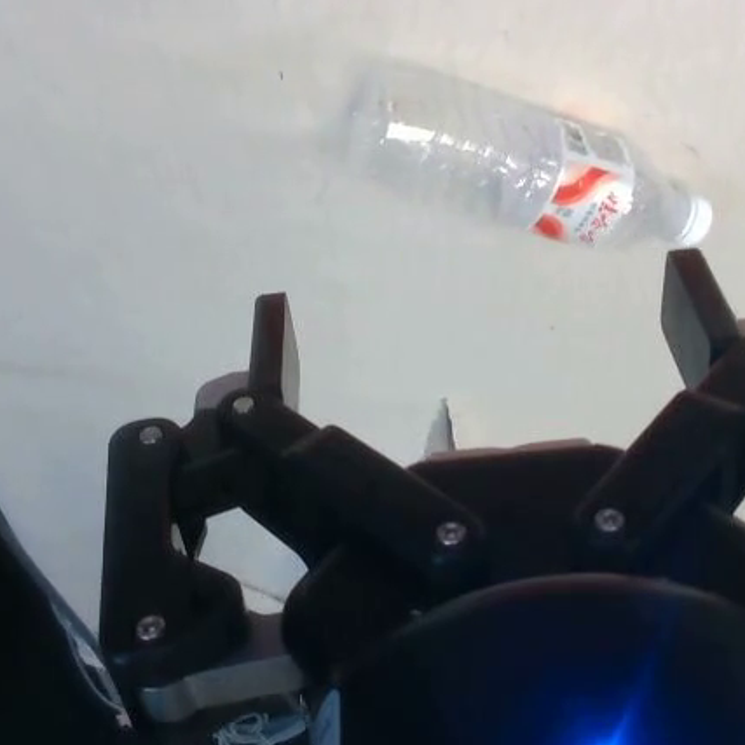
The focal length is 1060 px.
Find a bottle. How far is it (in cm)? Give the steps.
Location: (515, 157)
Endpoints: (340, 105), (709, 228)
Size in pixels = sqrt((709 - 340)^2 + (228 - 105)^2) = 389 px
True size ≈ 23.7 cm
Distance from the camera = focal length * true size / size in pixels = 1060 * 23.7 / 389 = 64.6 cm
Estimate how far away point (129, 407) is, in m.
0.80
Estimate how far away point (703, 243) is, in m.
0.72
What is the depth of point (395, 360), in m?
0.79
